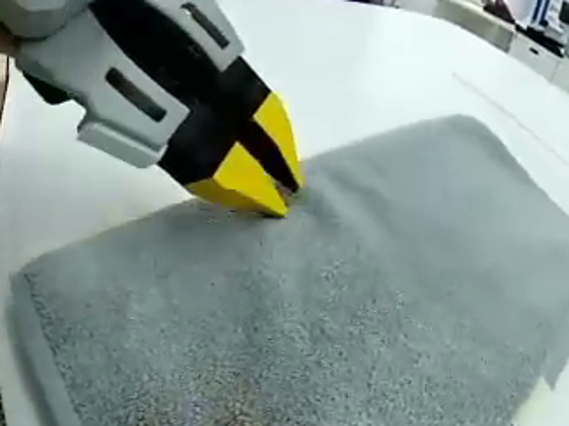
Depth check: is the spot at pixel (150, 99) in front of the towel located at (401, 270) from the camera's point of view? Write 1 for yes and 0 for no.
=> 1
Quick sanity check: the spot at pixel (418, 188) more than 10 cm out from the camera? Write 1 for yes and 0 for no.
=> 1
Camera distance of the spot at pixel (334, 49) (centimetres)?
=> Somewhere near 45.0 cm.
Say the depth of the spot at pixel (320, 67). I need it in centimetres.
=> About 38.7 cm.
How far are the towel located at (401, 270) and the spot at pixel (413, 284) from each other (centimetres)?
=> Just about 1.0 cm.
